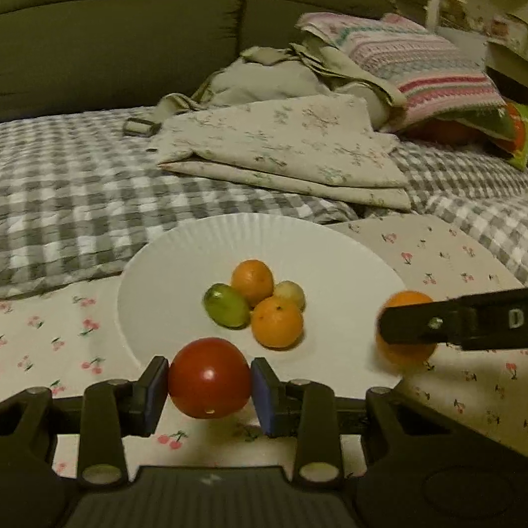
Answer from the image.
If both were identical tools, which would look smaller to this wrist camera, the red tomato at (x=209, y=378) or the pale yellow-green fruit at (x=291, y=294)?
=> the pale yellow-green fruit
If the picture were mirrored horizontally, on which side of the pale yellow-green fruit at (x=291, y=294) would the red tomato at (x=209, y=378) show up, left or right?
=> right
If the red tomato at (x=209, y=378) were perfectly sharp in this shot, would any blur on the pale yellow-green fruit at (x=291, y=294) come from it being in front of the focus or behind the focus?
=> behind the focus
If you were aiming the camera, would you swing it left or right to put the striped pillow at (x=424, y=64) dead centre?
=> right
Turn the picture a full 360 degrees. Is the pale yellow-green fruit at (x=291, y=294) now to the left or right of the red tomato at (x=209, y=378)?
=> right
